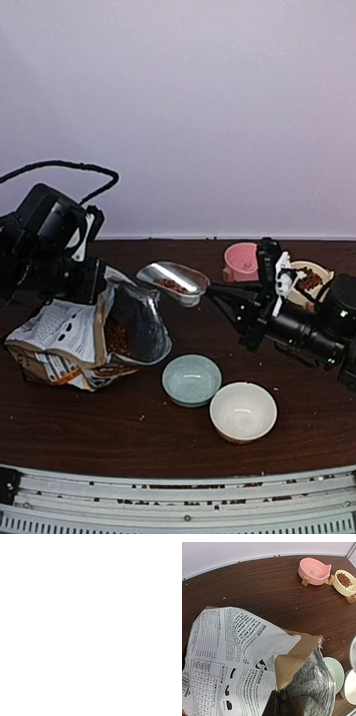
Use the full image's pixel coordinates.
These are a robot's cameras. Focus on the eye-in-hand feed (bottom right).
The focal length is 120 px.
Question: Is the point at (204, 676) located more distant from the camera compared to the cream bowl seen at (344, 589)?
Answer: Nope.

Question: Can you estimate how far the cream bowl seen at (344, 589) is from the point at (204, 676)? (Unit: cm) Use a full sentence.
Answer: The estimated distance from the cream bowl seen at (344, 589) to the point at (204, 676) is 53.0 cm.

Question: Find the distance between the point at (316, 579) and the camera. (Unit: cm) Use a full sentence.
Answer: The range from the camera to the point at (316, 579) is 40.1 cm.

